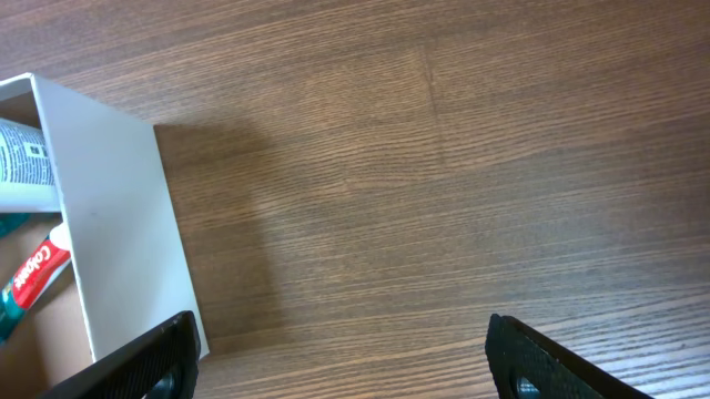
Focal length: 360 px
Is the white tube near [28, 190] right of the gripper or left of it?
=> left
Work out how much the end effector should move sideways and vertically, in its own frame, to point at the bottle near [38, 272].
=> 22.2 cm left, 8.1 cm down
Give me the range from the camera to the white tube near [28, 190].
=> around 19.8 cm
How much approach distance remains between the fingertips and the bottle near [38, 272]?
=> around 13.4 cm
